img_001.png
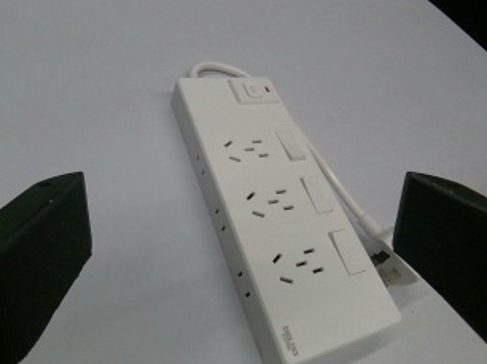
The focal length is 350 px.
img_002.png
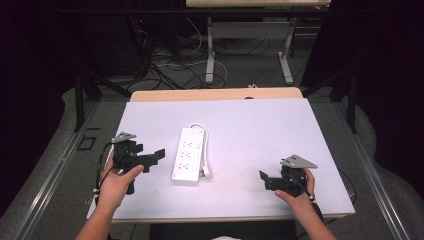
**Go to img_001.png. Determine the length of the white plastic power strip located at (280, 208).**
8.3 inches

